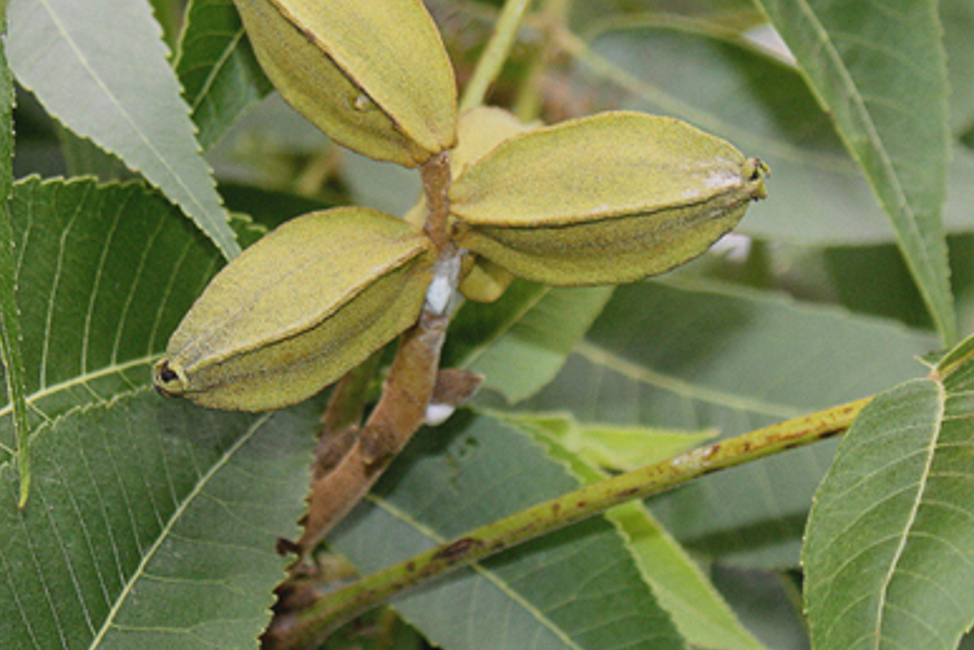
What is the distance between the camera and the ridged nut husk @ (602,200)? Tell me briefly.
Somewhere near 256 millimetres.

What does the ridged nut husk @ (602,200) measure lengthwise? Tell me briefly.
About 36 millimetres, I think.

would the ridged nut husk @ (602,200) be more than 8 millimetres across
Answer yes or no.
Yes.

